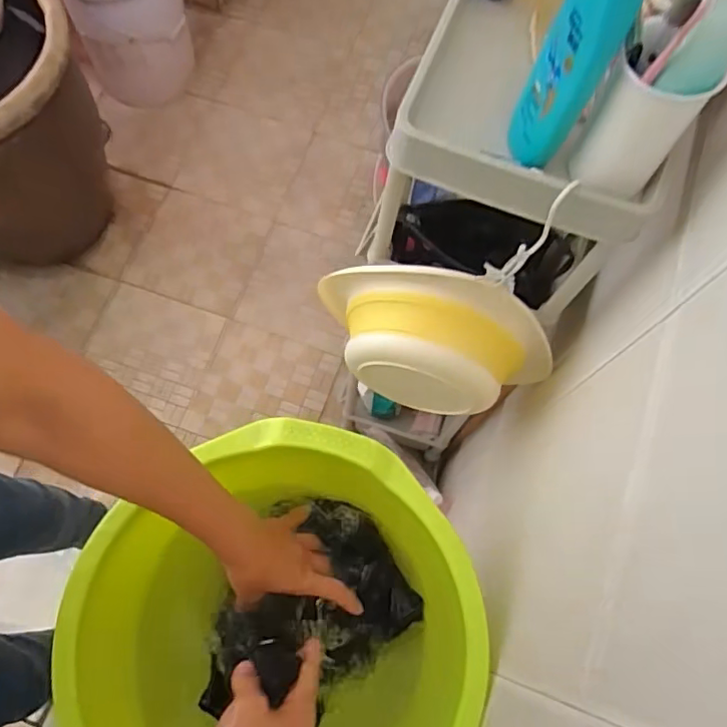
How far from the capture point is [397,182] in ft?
5.813

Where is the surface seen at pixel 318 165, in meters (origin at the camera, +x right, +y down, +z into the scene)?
(-0.150, -0.586, 1.828)

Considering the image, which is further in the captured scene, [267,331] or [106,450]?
[267,331]

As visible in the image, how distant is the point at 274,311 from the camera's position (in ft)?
5.281

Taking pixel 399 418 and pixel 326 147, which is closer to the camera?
pixel 399 418

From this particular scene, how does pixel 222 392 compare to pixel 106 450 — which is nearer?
pixel 106 450

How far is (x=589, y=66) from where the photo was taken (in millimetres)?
434

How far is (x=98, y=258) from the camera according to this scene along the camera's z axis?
5.161 ft

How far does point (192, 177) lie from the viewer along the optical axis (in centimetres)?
175.4

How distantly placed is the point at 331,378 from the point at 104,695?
104.0 centimetres

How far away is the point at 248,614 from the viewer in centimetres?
61.0

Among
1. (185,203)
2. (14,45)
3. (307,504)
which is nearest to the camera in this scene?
(307,504)

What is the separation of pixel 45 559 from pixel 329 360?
1.671 m

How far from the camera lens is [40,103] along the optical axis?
106.4cm

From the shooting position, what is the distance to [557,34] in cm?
44.1

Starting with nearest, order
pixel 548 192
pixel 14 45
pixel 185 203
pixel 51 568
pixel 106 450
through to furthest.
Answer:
1. pixel 106 450
2. pixel 548 192
3. pixel 14 45
4. pixel 185 203
5. pixel 51 568

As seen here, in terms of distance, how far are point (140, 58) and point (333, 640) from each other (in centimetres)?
166.1

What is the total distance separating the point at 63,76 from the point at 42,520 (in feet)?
2.624

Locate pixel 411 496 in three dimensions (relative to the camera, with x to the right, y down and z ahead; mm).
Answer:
(48, 142, 577)

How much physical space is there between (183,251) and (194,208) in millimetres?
146

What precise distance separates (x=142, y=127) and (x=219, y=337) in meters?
0.718

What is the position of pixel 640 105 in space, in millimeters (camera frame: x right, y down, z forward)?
(196, -180, 453)

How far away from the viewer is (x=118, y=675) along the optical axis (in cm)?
61.1
